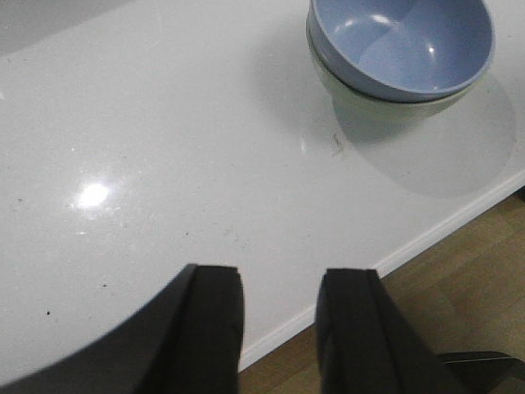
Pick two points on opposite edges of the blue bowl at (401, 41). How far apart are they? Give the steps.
Physical size: about 12.6 cm
Opposite edges: (313, 41), (493, 41)
Size in pixels = 493 - 313 = 180 px
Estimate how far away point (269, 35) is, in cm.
40.8
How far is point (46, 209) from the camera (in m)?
0.339
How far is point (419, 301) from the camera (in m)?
1.083
